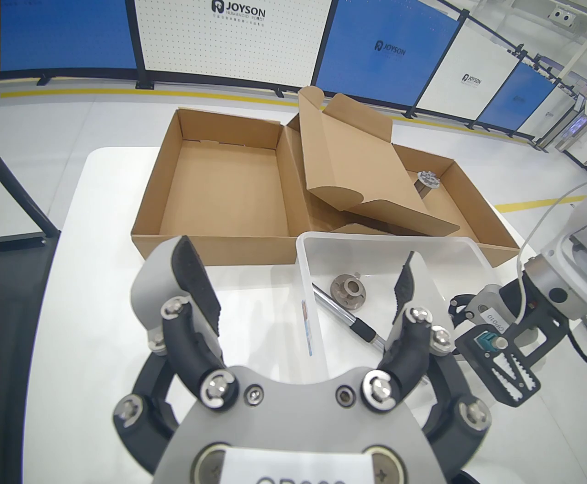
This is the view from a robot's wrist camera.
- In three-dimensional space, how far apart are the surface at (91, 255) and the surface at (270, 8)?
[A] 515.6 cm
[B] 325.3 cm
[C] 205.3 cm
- [C]
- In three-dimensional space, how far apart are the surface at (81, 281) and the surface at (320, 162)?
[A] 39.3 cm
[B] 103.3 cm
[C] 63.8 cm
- [A]
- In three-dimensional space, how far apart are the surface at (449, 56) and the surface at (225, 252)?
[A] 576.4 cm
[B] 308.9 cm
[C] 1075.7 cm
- [B]
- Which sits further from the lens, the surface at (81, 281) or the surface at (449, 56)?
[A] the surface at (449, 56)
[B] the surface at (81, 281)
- [A]
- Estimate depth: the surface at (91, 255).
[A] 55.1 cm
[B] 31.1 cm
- [B]
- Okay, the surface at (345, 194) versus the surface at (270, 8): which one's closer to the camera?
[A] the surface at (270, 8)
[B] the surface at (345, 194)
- [B]
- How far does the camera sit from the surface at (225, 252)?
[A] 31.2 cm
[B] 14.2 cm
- [A]
